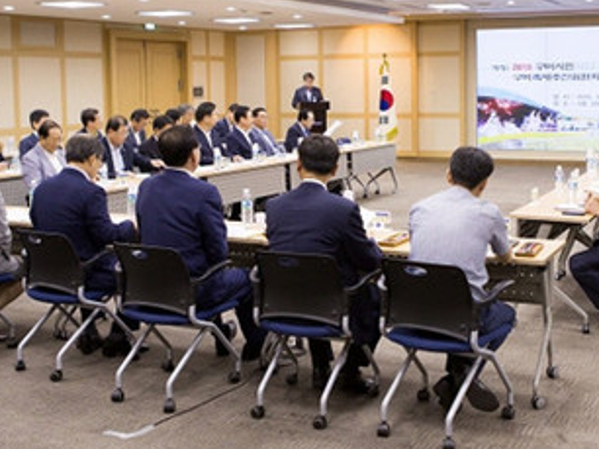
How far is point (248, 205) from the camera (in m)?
5.414
